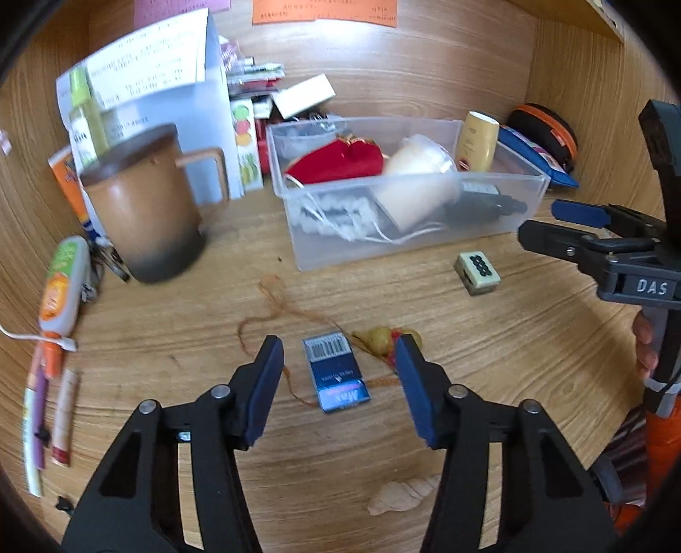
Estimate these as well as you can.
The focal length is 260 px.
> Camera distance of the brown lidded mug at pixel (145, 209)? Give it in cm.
Approx. 14.2 centimetres
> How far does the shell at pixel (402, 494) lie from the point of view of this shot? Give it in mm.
Approx. 94 millimetres
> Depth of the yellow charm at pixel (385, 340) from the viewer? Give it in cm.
Approx. 14.5 centimetres
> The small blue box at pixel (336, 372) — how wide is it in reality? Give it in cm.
Approx. 2.7 centimetres
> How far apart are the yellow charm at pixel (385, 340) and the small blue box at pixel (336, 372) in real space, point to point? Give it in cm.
Approx. 3.3 centimetres
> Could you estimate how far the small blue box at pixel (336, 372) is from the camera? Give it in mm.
Approx. 139 millimetres
